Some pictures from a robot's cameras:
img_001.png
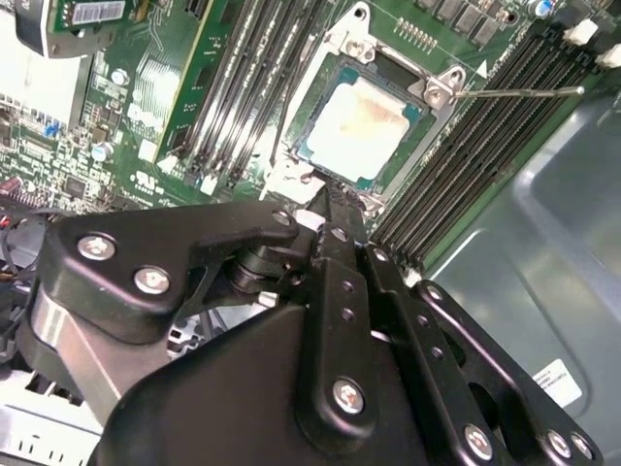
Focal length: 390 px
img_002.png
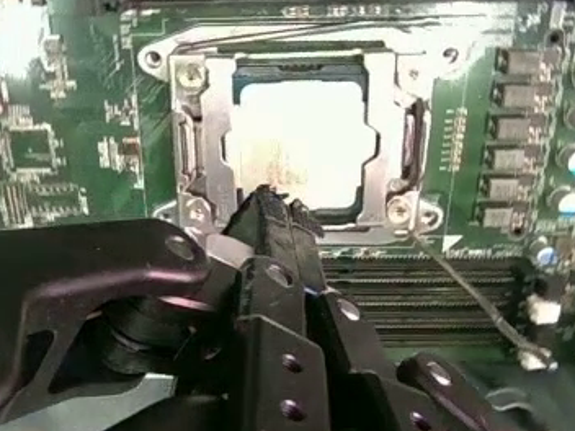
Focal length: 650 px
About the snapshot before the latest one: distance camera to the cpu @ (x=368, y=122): 19.4 cm
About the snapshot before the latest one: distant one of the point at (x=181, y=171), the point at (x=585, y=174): The point at (x=181, y=171)
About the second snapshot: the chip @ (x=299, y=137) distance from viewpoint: 21.3 cm
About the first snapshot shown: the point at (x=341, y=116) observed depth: 19.3 cm
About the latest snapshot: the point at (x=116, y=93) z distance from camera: 21.3 cm
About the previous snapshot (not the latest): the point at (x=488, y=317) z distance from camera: 19.1 cm
